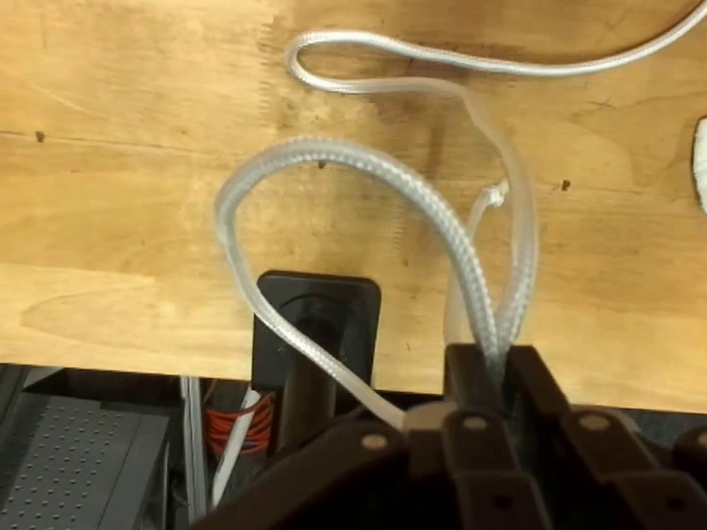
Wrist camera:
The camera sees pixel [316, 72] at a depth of 38.4 centimeters.
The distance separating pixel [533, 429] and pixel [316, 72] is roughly 28.1 centimeters.
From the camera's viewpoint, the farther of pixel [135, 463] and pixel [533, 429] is pixel [135, 463].
